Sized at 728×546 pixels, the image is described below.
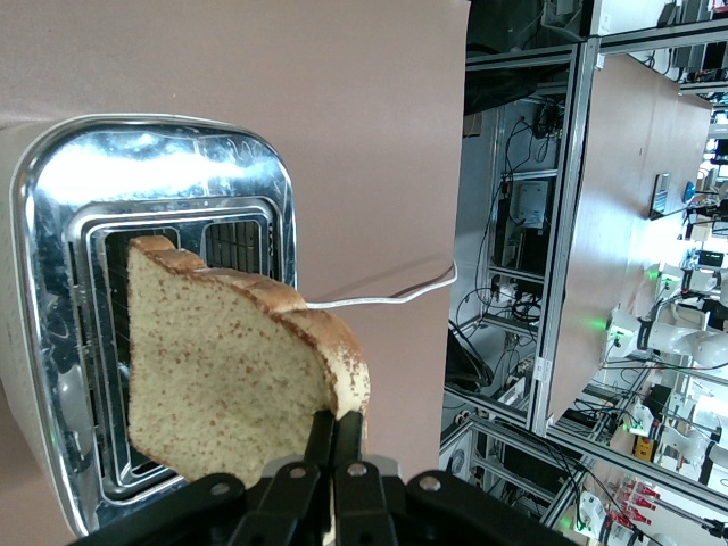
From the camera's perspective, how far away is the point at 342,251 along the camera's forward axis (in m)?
0.584

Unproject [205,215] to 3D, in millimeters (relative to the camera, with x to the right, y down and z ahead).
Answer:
(-89, -33, 241)

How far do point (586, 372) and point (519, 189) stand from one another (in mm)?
1136

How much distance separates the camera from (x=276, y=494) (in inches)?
4.20

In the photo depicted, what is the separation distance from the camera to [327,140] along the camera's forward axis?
0.528 meters

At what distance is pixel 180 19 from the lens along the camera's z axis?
0.380 meters

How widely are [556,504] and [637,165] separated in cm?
152.5

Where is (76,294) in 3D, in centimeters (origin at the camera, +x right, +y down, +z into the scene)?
(-13.5, 0.9, 20.4)

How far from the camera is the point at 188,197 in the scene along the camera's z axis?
0.760 ft

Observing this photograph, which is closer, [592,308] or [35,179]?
[35,179]

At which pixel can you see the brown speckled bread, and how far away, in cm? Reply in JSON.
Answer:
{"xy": [216, 363], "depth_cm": 18.2}

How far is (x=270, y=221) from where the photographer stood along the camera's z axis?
0.276m

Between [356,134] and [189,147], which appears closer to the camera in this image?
[189,147]

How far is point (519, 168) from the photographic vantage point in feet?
7.909

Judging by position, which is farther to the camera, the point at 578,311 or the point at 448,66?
the point at 578,311

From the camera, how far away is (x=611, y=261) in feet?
5.410

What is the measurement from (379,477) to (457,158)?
26.94 inches

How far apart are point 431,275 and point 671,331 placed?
58.39 inches
